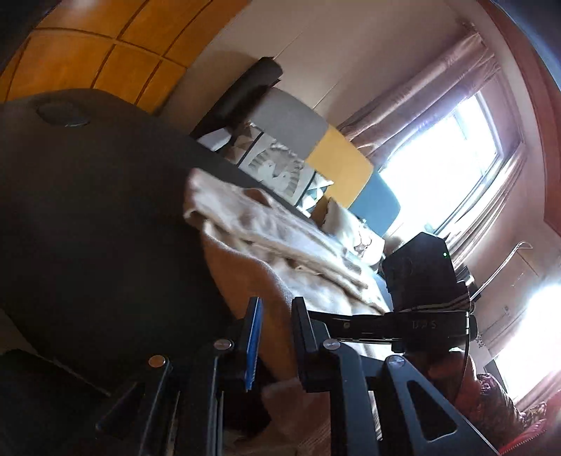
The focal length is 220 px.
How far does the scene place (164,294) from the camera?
0.540ft

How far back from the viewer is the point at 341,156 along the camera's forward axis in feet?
3.413

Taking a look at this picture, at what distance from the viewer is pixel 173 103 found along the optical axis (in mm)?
1012

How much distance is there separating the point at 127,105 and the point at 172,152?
0.267 meters

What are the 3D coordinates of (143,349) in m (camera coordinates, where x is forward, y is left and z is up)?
(0.120, 0.095, -0.076)

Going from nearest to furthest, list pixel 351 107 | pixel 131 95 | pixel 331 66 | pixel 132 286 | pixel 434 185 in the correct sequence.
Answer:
pixel 132 286 < pixel 131 95 < pixel 331 66 < pixel 351 107 < pixel 434 185

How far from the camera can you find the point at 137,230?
18.8cm

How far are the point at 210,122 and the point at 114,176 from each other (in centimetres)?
89.2

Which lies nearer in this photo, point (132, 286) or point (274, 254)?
point (132, 286)

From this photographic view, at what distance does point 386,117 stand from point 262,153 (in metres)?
0.848

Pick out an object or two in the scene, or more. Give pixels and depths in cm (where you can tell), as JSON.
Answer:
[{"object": "sweater", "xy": [281, 239], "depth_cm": 31.6}, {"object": "dark table", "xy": [88, 210]}]

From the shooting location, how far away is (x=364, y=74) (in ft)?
3.140

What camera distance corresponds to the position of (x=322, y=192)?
1001 mm

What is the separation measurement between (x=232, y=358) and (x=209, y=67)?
1445 mm

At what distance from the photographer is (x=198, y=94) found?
100.5 cm

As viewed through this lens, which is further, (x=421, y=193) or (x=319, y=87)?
(x=421, y=193)

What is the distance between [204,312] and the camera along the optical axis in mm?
180

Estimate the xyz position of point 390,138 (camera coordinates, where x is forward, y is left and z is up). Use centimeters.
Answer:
(107.2, -70.2, 65.1)
